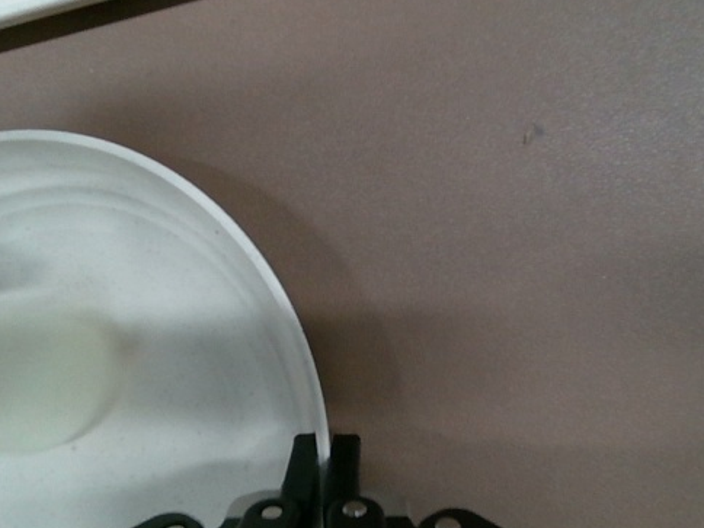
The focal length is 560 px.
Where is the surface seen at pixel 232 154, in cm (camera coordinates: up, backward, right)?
(3.4, -17.5, -3.7)

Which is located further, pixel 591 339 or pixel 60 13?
pixel 60 13

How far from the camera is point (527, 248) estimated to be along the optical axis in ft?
0.524

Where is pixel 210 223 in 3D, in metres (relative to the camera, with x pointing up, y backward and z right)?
(0.011, -0.155, -0.039)

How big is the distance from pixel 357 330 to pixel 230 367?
0.131ft

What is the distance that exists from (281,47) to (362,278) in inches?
2.93

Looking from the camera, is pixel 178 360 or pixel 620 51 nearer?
pixel 620 51

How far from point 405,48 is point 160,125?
0.080 m

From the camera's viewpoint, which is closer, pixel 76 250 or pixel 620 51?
pixel 620 51

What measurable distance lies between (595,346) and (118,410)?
0.482ft

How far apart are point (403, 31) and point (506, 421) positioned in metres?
0.118

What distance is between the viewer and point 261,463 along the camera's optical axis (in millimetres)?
170

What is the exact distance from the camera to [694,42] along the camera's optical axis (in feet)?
0.491

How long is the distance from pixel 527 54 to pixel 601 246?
58 mm

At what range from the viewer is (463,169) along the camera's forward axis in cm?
16.2

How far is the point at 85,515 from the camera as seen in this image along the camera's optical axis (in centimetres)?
18.4

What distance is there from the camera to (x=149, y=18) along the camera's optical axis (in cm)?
17.8

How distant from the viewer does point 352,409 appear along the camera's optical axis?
171mm

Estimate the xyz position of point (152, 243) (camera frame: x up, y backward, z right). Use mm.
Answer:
(6, -172, -61)

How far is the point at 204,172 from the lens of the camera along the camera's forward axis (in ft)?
0.579

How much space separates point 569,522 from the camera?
0.525 ft
